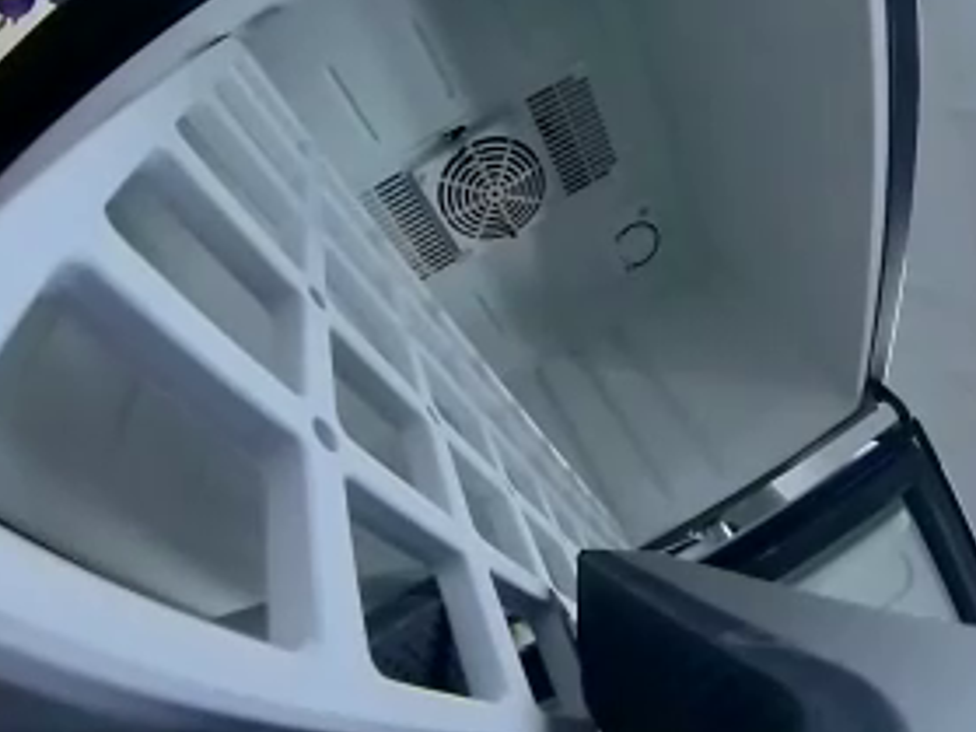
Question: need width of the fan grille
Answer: 8.2 centimetres.

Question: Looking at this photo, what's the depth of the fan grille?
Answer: 37.6 centimetres.

